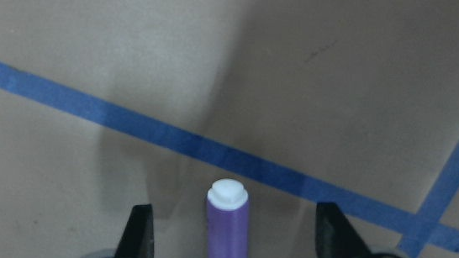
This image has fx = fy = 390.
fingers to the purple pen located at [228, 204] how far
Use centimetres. About 2cm.
